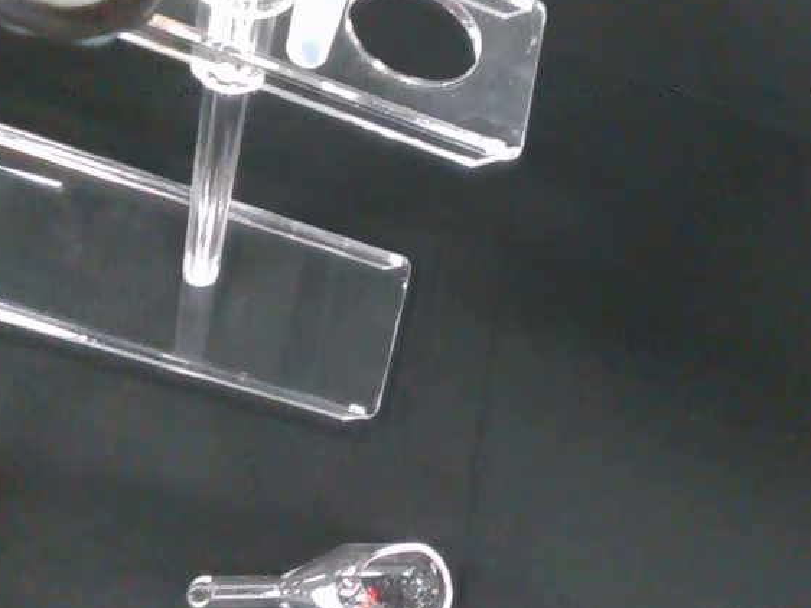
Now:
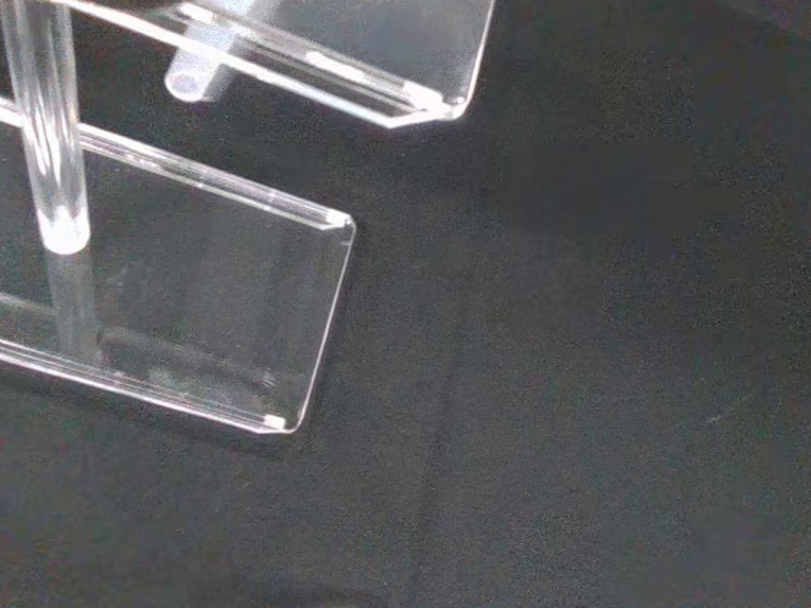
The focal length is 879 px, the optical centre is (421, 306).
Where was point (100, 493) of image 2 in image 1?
[231, 460]
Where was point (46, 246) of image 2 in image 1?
[187, 280]
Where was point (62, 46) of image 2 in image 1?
[237, 128]
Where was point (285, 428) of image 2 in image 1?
[365, 414]
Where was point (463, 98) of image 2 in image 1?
[518, 147]
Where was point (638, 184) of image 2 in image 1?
[627, 237]
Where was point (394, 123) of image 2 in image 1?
[475, 164]
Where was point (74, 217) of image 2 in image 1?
[210, 258]
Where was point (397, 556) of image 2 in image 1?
[453, 513]
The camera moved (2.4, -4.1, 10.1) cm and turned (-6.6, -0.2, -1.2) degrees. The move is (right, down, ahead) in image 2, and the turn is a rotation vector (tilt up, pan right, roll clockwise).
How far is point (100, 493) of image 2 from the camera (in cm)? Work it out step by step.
Same point in image 1: (231, 460)
Lens distortion: small
With the camera's turn undone = (231, 460) rotated by (6.6, 0.2, 1.2) degrees = (235, 353)
Parallax in y = 353 - 493 = -140 px
Pixels from centre = 353 - 306 = 47 px
Depth = (focal length * move down - pixels from centre * move ahead) / parallax = (879 * (-4.1) - 47 * 10.1) / (-140) = (-3603.9 - 474.7) / (-140) = -4078.6 / (-140) = 29.1 cm
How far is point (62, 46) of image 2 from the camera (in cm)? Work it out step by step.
Same point in image 1: (237, 128)
Lens distortion: small
With the camera's turn undone = (237, 128) rotated by (6.6, 0.2, 1.2) degrees = (240, 16)
Parallax in x = 240 - 62 = 178 px
Pixels from centre = 240 - 421 = -181 px
Depth = (focal length * move right - pixels from centre * move ahead) / parallax = (879 * 2.4 - (-181) * 10.1) / 178 = (2109.6 - (-1828.1)) / 178 = 3937.7 / 178 = 22.1 cm
